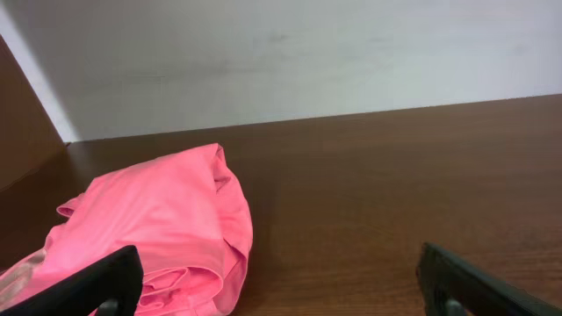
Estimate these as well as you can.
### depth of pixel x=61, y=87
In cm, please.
About 59.4 centimeters.

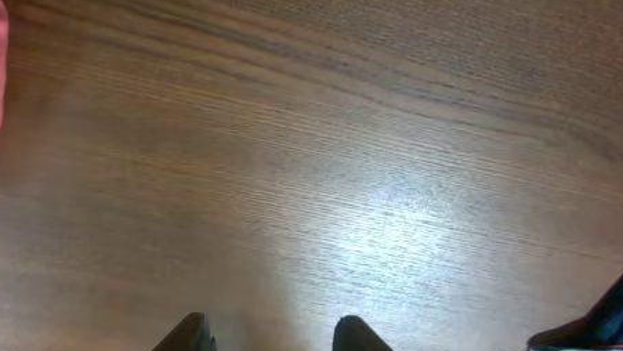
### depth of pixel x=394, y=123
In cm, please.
About 27.9 centimeters.

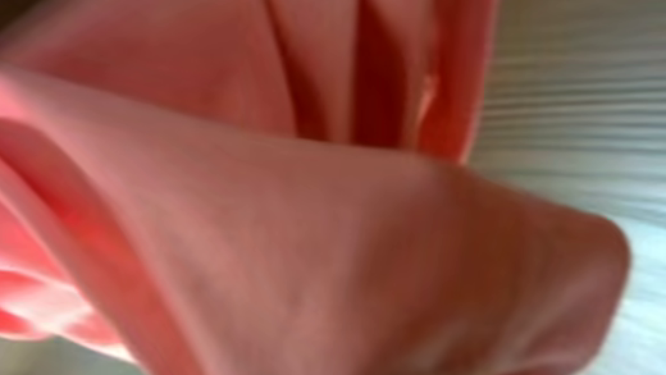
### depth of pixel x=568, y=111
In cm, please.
About 8.9 centimeters.

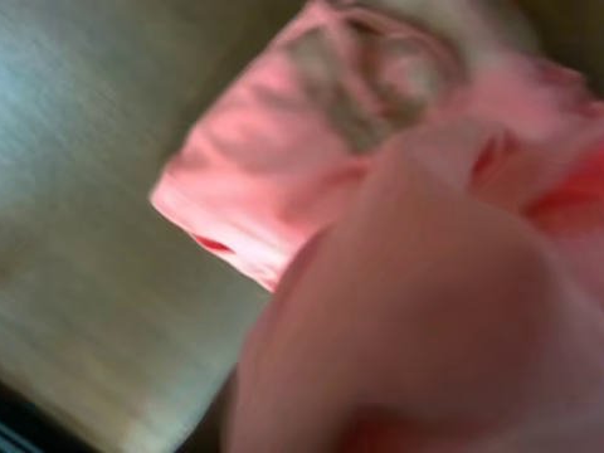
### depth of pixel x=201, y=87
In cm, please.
About 21.6 centimeters.

